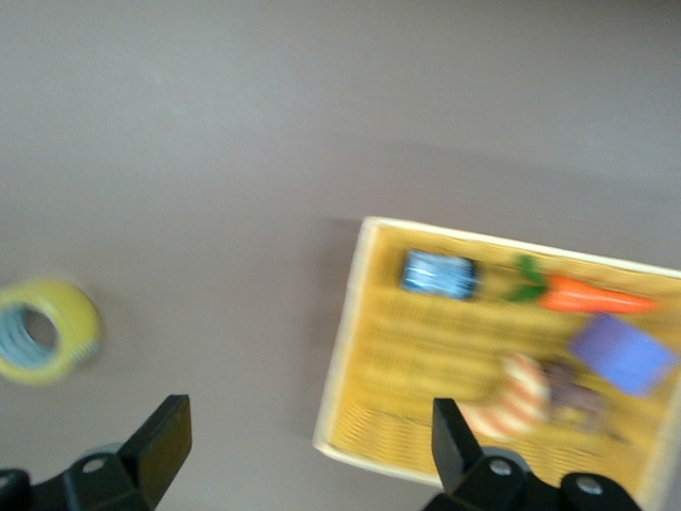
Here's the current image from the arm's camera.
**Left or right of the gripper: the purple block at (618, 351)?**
Right.

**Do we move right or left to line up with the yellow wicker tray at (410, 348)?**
Right.

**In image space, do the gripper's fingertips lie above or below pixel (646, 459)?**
Above.

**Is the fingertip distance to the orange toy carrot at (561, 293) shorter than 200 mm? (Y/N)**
N.

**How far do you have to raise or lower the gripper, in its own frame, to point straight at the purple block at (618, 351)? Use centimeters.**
Down by 7.3 cm.

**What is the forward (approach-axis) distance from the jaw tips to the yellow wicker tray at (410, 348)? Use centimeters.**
Around 33.1 cm.

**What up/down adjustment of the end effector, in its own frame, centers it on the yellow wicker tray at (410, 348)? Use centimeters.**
Down by 9.1 cm.

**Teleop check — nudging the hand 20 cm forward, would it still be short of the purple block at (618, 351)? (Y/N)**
Y.

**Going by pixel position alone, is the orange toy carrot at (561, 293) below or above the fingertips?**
Above.

